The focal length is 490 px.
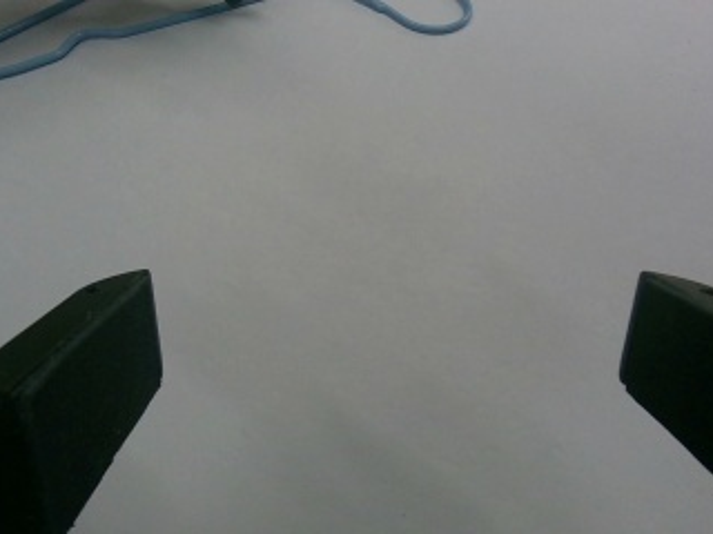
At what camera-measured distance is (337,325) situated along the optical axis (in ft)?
0.62

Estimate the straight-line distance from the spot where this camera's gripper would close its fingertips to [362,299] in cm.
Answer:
8.5

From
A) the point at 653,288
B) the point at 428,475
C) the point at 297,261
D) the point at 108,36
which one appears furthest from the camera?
the point at 108,36

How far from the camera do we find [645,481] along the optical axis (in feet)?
0.55

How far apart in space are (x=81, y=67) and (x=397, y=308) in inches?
8.69

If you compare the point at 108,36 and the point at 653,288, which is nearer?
the point at 653,288

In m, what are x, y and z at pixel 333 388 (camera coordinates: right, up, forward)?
(-0.009, -0.045, 0.178)

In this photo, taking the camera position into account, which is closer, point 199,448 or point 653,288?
point 653,288

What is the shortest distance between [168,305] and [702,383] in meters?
0.17

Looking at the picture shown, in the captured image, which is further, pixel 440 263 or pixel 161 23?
pixel 161 23

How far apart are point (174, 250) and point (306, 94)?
0.11 meters

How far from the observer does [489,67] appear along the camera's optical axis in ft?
0.92

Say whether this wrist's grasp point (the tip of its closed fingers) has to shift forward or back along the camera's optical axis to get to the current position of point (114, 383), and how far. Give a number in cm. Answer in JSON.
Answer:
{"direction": "back", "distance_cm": 3.7}

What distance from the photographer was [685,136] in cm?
25.8

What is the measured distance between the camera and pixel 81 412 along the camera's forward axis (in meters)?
0.07

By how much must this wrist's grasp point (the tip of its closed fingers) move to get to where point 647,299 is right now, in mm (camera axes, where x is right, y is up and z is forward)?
(47, 1, -24)

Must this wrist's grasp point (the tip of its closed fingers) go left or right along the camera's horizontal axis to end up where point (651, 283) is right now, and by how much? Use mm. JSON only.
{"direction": "right", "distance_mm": 47}

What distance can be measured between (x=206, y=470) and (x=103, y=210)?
0.409 feet

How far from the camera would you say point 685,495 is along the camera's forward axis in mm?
165

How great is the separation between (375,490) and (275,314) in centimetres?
7.4

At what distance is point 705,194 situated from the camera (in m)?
0.24

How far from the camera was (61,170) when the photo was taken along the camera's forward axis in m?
0.22

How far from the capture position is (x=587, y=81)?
10.95 inches

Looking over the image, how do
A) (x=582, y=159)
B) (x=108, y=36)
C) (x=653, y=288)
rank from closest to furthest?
(x=653, y=288), (x=582, y=159), (x=108, y=36)

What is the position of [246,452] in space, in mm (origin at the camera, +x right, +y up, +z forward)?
(-38, -64, 164)

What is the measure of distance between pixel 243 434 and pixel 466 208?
0.14m

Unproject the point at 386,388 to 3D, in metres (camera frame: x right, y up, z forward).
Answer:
(0.011, -0.045, 0.179)
